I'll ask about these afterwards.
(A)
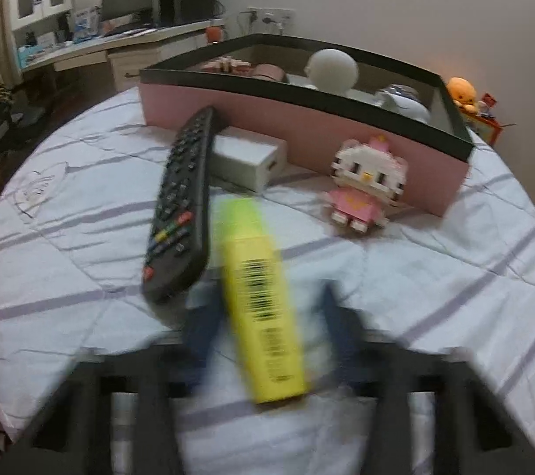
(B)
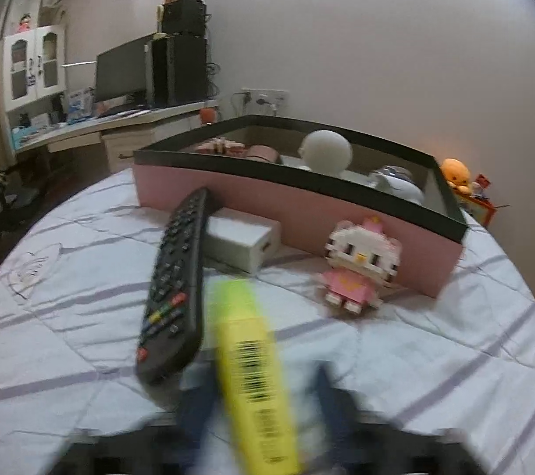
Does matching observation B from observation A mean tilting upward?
Yes.
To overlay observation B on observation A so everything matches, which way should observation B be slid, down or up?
Up.
